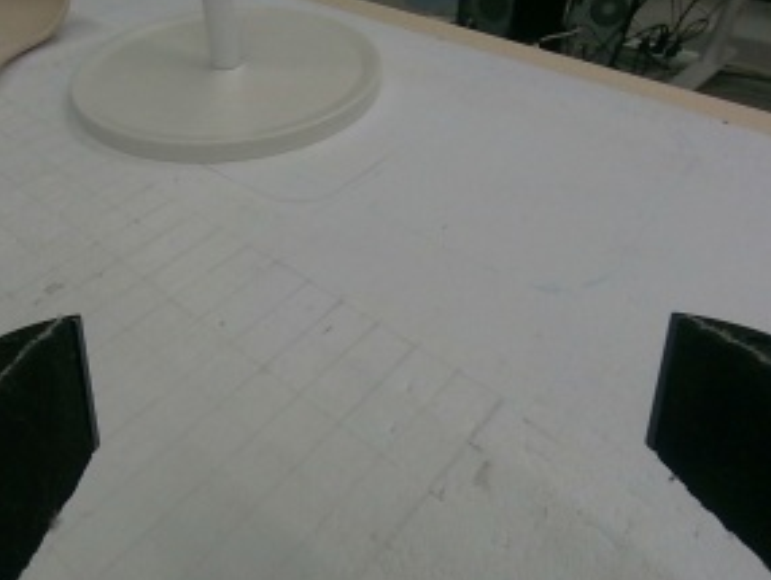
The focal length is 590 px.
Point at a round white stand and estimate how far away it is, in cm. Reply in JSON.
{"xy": [181, 111], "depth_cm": 35.5}
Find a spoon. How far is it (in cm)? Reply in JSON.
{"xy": [22, 22], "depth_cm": 47.1}
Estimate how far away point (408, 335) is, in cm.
23.9
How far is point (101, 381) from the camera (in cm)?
22.8
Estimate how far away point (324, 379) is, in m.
0.225
